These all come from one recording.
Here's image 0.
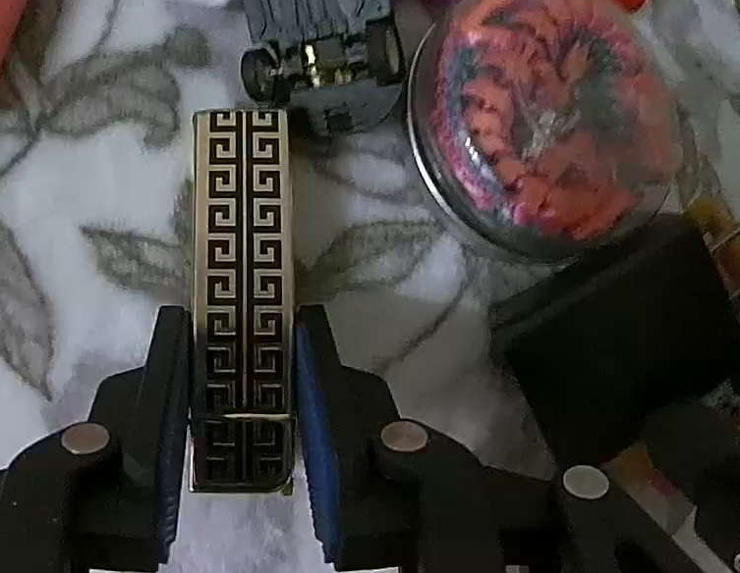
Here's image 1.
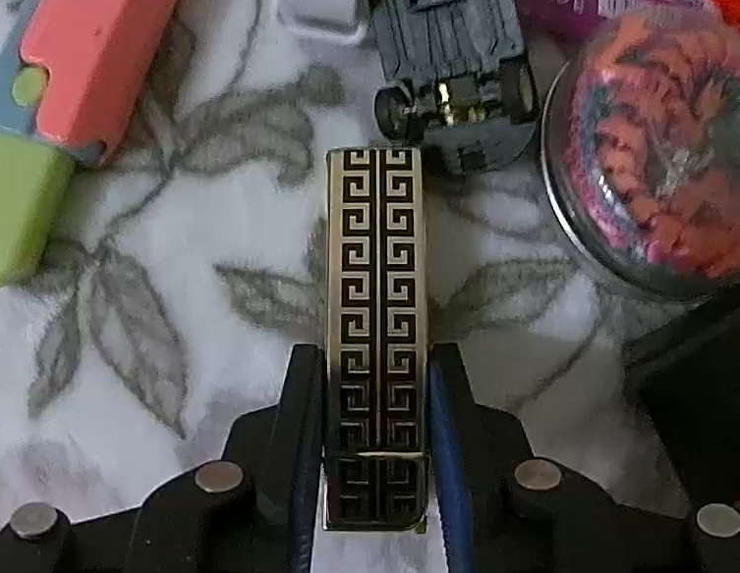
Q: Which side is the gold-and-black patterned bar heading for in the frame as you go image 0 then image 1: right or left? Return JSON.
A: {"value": "right"}
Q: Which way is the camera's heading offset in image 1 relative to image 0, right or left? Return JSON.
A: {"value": "left"}
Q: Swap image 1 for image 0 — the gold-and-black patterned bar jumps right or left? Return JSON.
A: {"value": "left"}
